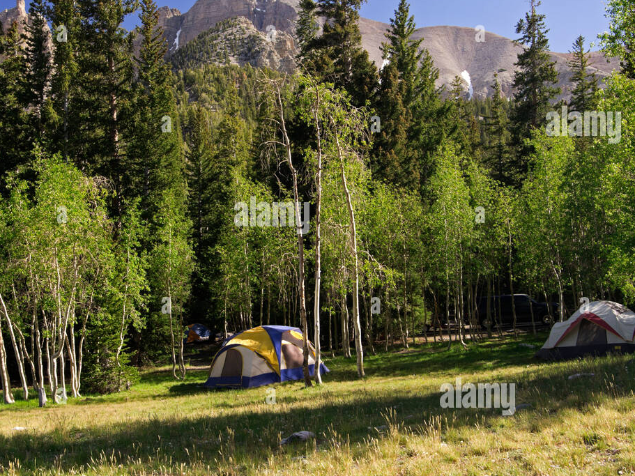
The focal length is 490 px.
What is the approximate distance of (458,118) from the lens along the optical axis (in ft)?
179

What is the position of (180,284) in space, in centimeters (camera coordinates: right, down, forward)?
(-788, 268, 2742)

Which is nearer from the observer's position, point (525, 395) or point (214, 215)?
point (525, 395)

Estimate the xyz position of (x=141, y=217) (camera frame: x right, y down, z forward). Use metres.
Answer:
(-11.99, -1.38, 32.32)

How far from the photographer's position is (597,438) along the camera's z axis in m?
7.32

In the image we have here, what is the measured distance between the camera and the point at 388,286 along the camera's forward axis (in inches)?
1080

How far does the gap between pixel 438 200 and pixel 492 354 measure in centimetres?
970

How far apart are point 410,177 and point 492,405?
30.0m

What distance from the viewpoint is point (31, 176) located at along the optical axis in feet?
96.0

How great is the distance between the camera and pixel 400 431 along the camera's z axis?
8628 mm

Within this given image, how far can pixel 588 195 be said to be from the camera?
2440 centimetres

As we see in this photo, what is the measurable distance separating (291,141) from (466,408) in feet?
76.8

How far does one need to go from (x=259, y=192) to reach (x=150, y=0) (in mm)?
17025

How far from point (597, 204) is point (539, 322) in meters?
17.2

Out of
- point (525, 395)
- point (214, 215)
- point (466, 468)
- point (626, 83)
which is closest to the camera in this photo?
point (466, 468)

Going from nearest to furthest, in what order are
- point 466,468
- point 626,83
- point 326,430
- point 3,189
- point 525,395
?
point 466,468 → point 326,430 → point 525,395 → point 626,83 → point 3,189

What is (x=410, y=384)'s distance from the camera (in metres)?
15.8

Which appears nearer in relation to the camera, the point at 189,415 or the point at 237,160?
the point at 189,415

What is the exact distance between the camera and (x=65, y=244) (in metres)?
19.8

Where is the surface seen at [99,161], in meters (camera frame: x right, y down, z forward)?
(-14.33, -5.04, 30.95)

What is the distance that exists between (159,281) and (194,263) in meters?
4.73

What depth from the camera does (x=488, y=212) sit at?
32.1m

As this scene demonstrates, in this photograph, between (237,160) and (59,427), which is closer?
(59,427)
